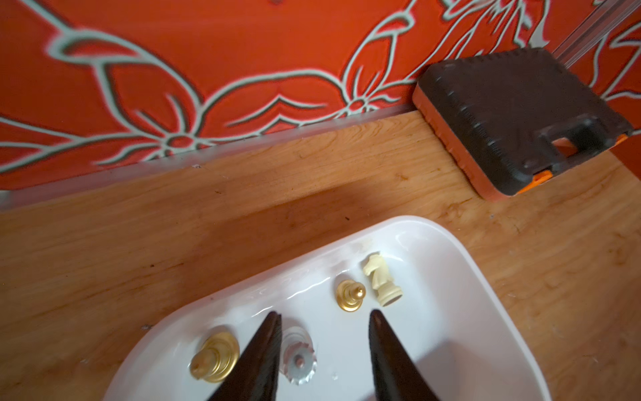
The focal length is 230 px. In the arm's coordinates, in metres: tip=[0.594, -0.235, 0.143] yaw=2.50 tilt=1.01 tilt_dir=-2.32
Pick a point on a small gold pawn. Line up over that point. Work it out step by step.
Small gold pawn: at (350, 290)
Where the gripper would land: (303, 327)
Error right in the image: about 0.034 m
Error up in the image: about 0.024 m
Image right, in the arm's axes = (cos(yaw), sin(yaw)) = (cos(2.50), sin(2.50)) = (-0.801, 0.598)
Image up, in the arm's axes = (-sin(yaw), cos(yaw)) = (-0.598, -0.801)
Move = error right * image right + error up * image up = 0.034 * (-0.801, 0.598) + 0.024 * (-0.598, -0.801) = (-0.042, 0.001) m
Target = tip + move = (0.594, -0.235) + (-0.042, 0.001) = (0.552, -0.234) m
Distance to move = sqrt((-0.042)^2 + 0.001^2) = 0.042 m
Lined up to begin with (within 0.02 m)? 0.042 >= 0.02, so no
